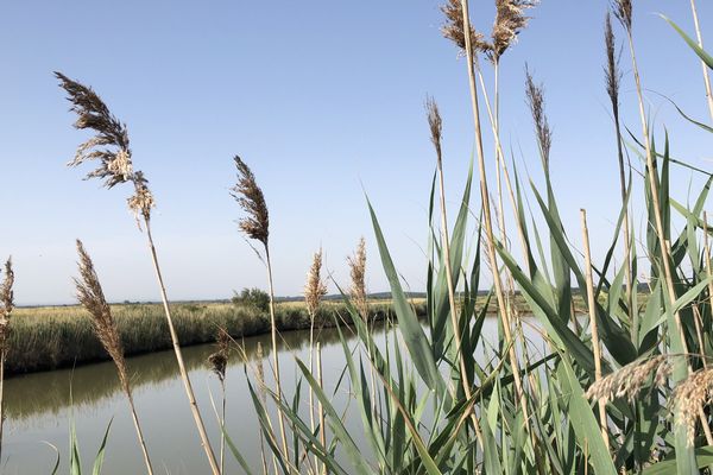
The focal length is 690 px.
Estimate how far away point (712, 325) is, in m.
2.212
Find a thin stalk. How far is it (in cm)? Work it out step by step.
Pixel: (594, 328)
Edge pixels: (582, 209), (609, 449)
Size in the image = √((609 − 582)² + (449 − 209)²) = 242 px
Physical size ≈ 60.0 cm
Distance = focal length × physical size / size in the image = 690 × 60.0 / 242 = 171.1 cm
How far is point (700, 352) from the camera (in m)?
2.119
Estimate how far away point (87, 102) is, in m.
2.217
